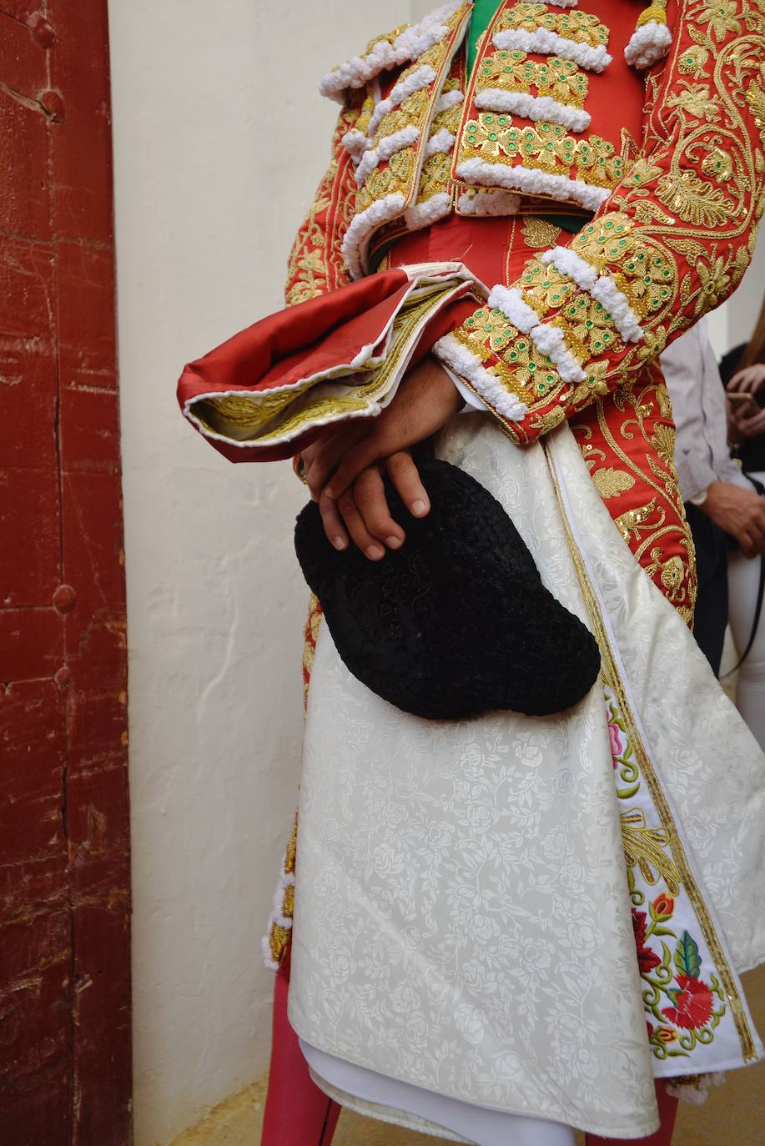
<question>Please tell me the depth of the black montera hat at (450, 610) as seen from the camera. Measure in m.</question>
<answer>1.15 metres</answer>
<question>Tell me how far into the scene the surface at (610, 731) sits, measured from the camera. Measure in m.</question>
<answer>1.16 metres</answer>
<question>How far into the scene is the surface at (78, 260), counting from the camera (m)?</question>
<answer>1.63 metres</answer>
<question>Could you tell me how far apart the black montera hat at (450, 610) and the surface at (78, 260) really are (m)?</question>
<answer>0.78 metres</answer>
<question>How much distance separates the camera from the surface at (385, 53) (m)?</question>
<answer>1.48 metres</answer>
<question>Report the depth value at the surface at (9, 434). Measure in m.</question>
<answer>1.55 metres</answer>
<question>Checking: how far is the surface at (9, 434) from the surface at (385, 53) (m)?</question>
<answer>0.62 metres</answer>
